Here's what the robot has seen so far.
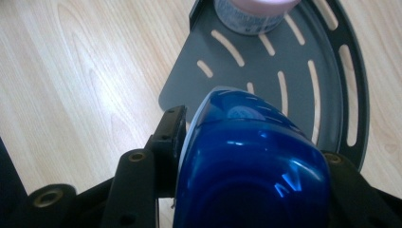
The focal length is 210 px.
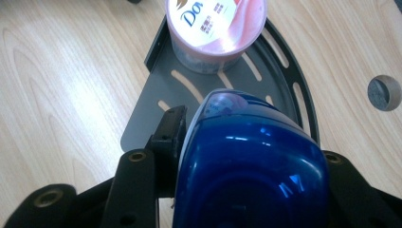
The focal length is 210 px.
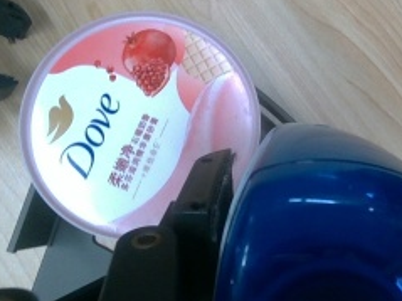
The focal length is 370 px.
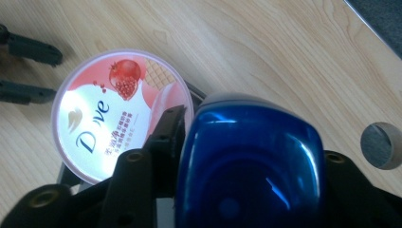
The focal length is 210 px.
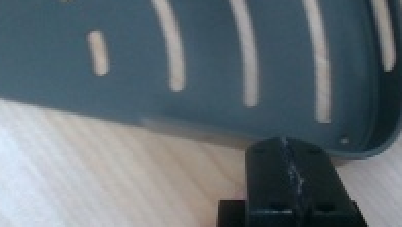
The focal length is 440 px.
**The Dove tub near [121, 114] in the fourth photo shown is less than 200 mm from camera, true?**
yes

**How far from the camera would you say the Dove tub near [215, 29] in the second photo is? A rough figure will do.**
The Dove tub near [215, 29] in the second photo sits about 190 mm away.

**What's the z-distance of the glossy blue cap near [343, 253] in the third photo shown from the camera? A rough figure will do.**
Close to 61 mm.

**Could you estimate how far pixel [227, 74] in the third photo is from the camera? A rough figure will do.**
It's roughly 155 mm from the lens.

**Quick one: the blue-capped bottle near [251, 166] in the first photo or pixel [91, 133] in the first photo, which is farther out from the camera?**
Pixel [91, 133] in the first photo is more distant.

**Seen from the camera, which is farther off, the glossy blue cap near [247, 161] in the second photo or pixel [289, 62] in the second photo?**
The more distant is pixel [289, 62] in the second photo.

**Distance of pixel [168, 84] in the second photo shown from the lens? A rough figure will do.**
Estimated at 254 mm.

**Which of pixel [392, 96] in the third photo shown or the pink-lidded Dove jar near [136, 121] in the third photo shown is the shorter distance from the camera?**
the pink-lidded Dove jar near [136, 121] in the third photo shown

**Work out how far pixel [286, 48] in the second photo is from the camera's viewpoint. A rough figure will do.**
231 mm, roughly.

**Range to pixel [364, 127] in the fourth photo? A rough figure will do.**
Pixel [364, 127] in the fourth photo sits about 218 mm away.

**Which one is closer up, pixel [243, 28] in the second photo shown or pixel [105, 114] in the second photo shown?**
Closer: pixel [243, 28] in the second photo shown

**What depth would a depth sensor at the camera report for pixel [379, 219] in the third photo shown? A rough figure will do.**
60 mm.

